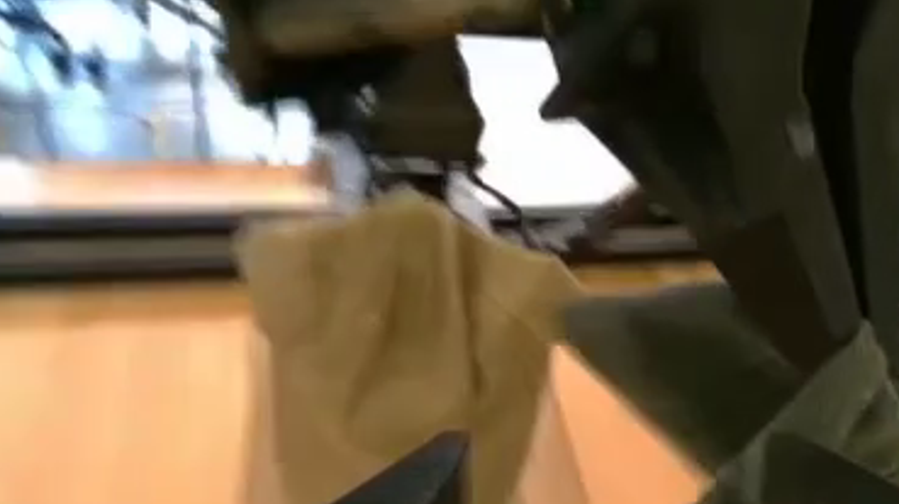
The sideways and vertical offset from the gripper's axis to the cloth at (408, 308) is 8.1 centimetres to the left and 7.2 centimetres down.
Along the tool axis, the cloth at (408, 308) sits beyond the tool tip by 27.7 centimetres.
